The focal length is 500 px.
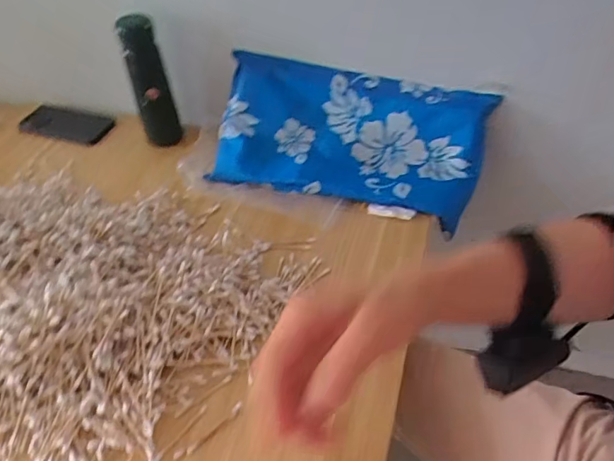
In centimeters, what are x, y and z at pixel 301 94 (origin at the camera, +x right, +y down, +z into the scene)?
(-0.8, -17.3, 65.7)

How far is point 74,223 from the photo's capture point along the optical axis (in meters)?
0.579

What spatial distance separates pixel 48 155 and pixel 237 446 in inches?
20.83

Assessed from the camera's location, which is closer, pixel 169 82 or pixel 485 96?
pixel 485 96

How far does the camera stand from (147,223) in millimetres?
632

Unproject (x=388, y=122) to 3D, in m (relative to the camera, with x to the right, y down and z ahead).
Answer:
(0.103, -0.136, 0.651)

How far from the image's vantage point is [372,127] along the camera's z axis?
0.657 metres

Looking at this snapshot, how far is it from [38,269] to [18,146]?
0.320m

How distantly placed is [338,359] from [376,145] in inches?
18.22

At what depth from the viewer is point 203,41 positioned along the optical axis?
65.8 cm

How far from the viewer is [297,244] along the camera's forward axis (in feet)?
2.044

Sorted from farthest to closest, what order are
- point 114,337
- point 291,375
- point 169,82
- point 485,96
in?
point 169,82 > point 485,96 > point 114,337 > point 291,375

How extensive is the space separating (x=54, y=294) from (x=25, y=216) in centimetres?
14.5

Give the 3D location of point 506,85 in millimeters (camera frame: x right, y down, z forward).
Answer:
(228, -164, 592)

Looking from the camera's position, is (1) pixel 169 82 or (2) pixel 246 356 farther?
(1) pixel 169 82

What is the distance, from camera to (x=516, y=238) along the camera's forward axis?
351mm

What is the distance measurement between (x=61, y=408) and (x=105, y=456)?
6.6 centimetres

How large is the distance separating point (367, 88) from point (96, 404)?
1.561 ft

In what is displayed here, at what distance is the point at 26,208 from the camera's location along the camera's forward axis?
61.3 cm

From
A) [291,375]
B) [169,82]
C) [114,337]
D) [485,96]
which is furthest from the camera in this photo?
[169,82]

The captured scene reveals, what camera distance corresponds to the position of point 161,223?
2.169ft

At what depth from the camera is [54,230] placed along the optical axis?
1.877 feet
